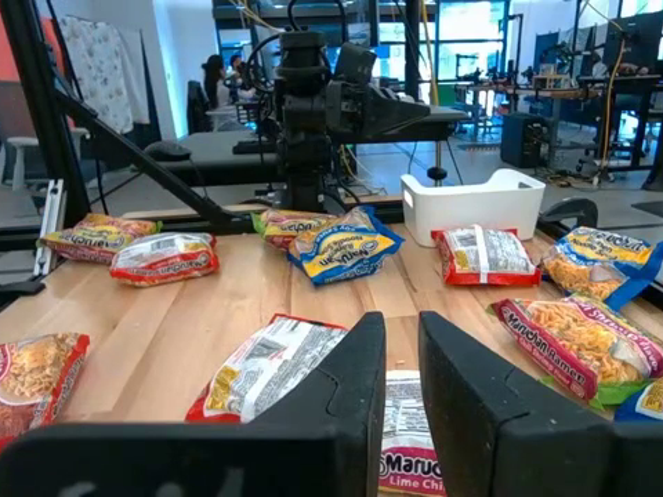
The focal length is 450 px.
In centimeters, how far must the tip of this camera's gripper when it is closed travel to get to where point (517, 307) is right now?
32.0

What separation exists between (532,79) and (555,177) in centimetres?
95.0

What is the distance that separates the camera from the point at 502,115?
4.506 m

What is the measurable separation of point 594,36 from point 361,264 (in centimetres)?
432.9

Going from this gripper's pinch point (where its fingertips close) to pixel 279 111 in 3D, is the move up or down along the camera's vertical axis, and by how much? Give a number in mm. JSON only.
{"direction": "up", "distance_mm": 219}

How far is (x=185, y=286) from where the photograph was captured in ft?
1.883

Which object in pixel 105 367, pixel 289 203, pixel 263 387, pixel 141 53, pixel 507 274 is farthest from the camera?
pixel 141 53

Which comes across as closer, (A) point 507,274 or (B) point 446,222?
(A) point 507,274

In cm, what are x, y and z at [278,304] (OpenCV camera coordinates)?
(-5.9, 6.3, 51.1)

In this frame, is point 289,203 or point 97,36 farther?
point 97,36

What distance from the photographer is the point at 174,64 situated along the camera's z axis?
15.954 ft

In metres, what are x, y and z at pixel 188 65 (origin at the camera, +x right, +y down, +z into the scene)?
(-1.506, -1.942, 4.879)

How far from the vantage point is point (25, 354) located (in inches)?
14.92

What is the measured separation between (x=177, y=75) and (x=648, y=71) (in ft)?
14.580

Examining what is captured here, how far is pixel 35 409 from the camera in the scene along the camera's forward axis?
0.329 metres

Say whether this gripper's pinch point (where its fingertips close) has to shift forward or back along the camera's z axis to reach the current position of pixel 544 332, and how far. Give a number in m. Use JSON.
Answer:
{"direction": "forward", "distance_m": 0.247}

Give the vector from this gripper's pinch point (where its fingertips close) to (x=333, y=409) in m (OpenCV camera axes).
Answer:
(-0.018, 0.003, -0.047)

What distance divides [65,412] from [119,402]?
3.9cm

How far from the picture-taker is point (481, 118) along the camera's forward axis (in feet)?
15.758

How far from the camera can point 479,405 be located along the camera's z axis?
6.3 centimetres

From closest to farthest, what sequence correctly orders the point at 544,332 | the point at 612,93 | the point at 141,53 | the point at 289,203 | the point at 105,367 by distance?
the point at 544,332 < the point at 105,367 < the point at 289,203 < the point at 612,93 < the point at 141,53

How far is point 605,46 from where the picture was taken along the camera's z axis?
354.7 centimetres

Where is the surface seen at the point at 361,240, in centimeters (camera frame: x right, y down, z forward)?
(3.7, -0.9, 53.8)

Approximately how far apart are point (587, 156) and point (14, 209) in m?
4.556

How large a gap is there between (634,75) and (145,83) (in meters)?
4.461

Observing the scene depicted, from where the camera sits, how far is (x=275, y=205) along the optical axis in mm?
755

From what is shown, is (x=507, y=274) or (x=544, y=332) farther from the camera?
(x=507, y=274)
